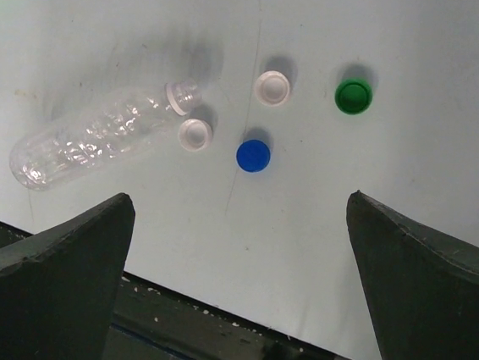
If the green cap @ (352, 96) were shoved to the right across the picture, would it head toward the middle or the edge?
the edge
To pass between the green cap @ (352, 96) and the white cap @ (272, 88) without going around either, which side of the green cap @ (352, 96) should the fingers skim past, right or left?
left
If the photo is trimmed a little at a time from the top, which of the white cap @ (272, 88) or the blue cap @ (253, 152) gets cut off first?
the white cap
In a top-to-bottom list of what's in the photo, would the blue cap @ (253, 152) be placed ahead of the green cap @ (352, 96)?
no
